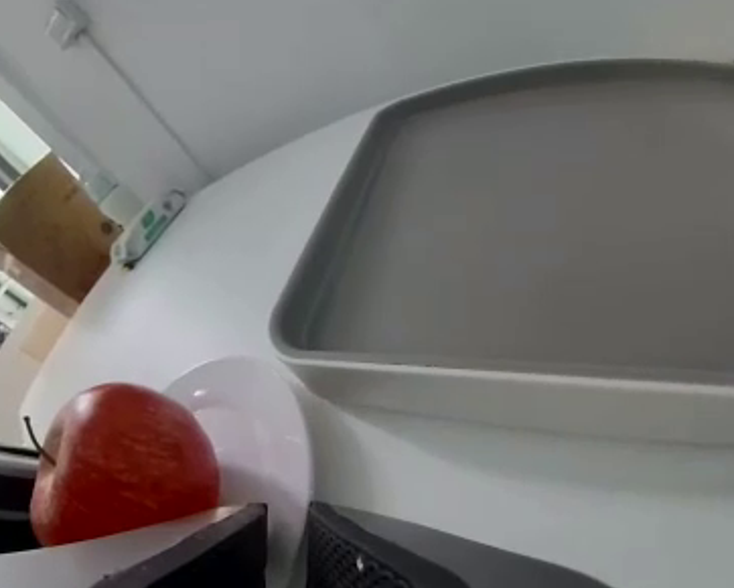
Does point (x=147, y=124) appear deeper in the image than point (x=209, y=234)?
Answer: yes
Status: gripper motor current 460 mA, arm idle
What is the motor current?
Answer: 460 mA
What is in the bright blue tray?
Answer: The tray is grey, and it's empty.
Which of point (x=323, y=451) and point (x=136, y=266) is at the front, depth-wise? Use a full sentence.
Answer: Between point (x=323, y=451) and point (x=136, y=266), the lens is nearest to point (x=323, y=451).
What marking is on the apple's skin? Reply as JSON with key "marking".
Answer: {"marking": "pale streaks"}
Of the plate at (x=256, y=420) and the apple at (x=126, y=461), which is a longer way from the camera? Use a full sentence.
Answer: Comparing the apple at (x=126, y=461) and the plate at (x=256, y=420), the more distant object is the plate.
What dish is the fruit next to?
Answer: A round white plate
